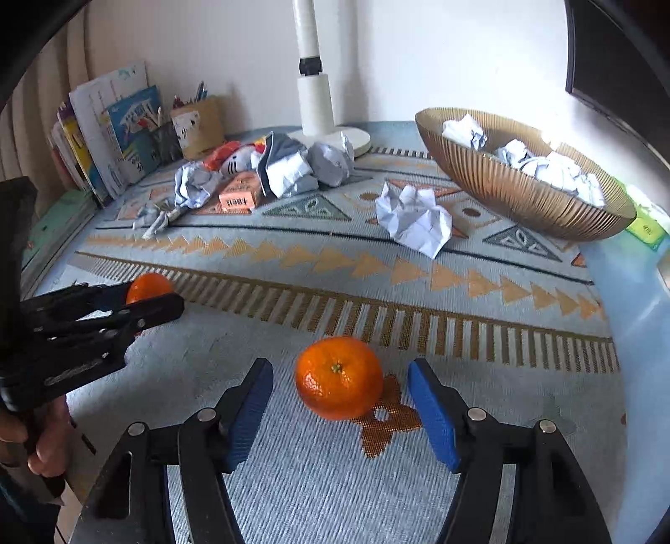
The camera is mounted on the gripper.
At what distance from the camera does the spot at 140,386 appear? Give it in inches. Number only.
5.0
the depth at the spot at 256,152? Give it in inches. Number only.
10.6
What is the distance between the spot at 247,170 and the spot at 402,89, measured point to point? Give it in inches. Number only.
10.9
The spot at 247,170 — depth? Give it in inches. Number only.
10.4
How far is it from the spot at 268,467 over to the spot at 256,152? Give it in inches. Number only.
12.4
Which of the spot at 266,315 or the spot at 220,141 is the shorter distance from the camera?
spot at 266,315
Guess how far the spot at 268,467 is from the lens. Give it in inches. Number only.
3.9
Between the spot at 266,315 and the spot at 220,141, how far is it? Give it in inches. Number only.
17.5
